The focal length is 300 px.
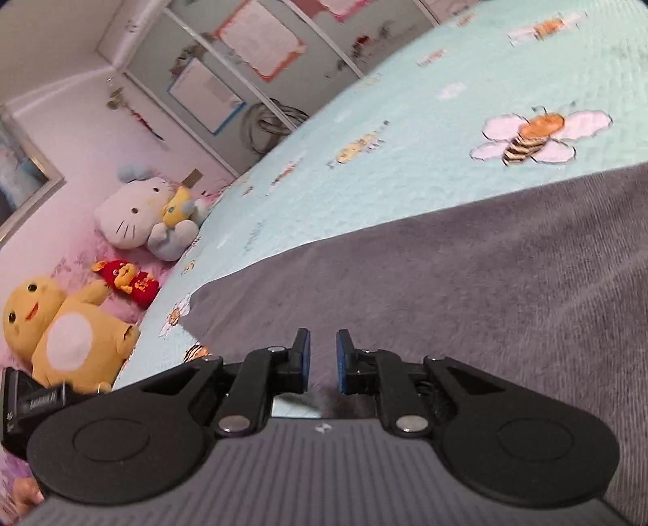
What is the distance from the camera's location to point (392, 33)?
1.540m

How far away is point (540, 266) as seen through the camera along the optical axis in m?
0.130

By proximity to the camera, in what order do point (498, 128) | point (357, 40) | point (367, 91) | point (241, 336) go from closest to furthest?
1. point (498, 128)
2. point (241, 336)
3. point (367, 91)
4. point (357, 40)

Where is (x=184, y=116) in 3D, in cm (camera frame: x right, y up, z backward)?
(-119.3, 126.2, -212.4)

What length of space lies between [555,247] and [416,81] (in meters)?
0.575

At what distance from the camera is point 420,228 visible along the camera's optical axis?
225 mm

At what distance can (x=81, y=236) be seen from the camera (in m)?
1.167

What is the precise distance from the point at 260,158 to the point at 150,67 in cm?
133.0

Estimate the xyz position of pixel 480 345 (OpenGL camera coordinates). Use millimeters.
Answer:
(78, -40, -133)

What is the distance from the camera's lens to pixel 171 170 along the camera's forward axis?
6.464 feet

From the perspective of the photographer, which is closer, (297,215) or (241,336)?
(241,336)

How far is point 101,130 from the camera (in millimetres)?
1554

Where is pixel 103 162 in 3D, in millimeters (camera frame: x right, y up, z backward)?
(-1482, 686, -1517)

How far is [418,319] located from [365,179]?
26.3 cm

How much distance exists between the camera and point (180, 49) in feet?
5.623

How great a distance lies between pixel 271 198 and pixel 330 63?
165.1 cm

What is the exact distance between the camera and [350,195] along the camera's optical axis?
39.5 cm

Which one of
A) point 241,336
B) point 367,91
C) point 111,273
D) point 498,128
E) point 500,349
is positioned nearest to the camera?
point 500,349

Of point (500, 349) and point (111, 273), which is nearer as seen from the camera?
point (500, 349)

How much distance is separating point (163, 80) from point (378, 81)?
6.906 ft

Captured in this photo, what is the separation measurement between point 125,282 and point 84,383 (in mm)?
536

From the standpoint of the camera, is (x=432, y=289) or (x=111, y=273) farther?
(x=111, y=273)

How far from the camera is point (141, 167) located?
54.14 inches
